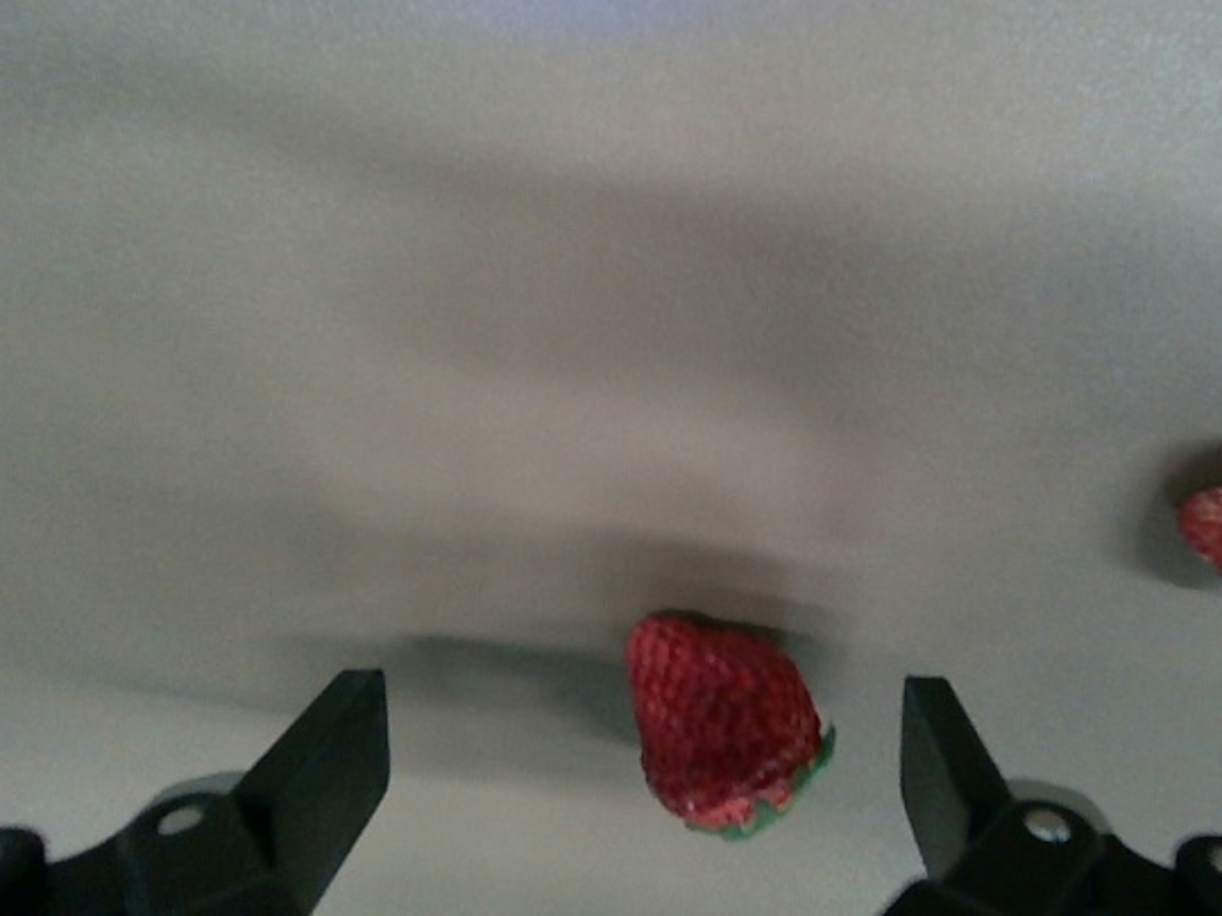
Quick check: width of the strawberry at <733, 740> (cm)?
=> About 3.7 centimetres
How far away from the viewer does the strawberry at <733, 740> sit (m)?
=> About 0.142 metres
